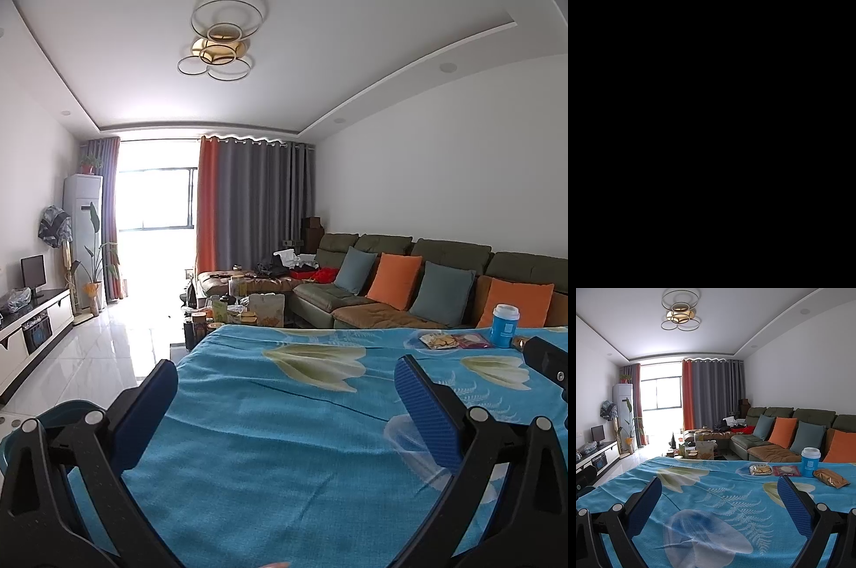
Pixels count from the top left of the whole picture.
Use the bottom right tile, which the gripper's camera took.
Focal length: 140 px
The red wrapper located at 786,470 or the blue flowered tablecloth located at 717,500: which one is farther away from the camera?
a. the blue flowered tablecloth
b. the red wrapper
b. the red wrapper
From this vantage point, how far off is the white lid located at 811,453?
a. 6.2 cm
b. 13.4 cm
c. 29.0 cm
c. 29.0 cm
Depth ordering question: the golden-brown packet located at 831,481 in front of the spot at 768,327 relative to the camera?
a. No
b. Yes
b. Yes
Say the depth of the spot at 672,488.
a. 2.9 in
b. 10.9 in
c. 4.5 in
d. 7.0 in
b. 10.9 in
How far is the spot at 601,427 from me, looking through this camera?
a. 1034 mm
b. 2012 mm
b. 2012 mm
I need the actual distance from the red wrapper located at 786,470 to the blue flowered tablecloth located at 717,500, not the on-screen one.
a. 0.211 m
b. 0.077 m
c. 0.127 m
a. 0.211 m
